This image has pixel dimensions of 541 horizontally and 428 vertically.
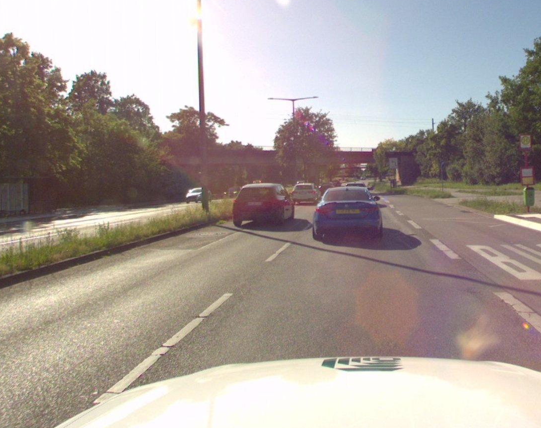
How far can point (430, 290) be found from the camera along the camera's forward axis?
6693mm

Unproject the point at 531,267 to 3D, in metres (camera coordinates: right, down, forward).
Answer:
(4.61, 0.95, 7.91)

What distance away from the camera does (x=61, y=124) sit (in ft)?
138

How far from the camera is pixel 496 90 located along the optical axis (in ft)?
127

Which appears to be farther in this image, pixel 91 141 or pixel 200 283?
pixel 91 141

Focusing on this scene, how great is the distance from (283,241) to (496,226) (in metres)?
7.28

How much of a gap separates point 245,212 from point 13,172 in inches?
1192

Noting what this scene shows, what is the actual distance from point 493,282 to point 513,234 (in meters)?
6.64

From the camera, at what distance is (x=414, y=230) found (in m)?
14.3

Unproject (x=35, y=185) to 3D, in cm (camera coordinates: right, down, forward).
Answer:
(-2235, -298, 5225)

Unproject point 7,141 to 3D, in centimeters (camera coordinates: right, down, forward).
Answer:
(-1790, -516, 3746)

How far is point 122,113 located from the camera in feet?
256

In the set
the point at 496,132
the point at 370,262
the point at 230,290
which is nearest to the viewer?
the point at 230,290

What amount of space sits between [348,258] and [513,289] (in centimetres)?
386

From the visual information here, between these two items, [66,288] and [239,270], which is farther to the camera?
[239,270]

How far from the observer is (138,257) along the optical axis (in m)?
11.3

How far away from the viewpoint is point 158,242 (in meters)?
14.0

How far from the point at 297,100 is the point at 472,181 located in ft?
80.0

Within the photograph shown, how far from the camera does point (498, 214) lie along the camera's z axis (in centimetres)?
1819

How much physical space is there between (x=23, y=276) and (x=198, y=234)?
7.05 metres

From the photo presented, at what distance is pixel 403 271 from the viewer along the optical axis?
8186mm

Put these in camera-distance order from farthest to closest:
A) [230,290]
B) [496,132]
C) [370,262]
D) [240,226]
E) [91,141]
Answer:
[91,141]
[496,132]
[240,226]
[370,262]
[230,290]

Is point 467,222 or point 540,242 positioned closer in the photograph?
point 540,242
